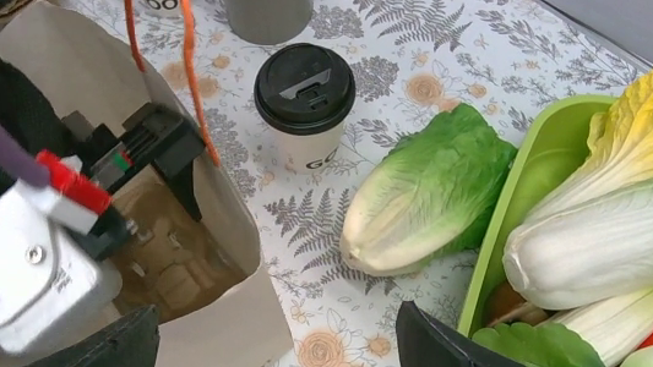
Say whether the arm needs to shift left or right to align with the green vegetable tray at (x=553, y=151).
Right
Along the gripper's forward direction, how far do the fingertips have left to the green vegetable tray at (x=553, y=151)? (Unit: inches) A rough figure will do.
12 inches
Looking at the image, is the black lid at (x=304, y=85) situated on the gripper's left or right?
Right
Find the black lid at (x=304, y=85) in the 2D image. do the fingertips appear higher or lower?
Lower
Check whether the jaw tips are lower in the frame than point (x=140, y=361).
No
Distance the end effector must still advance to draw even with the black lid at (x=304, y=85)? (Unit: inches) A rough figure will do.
12 inches
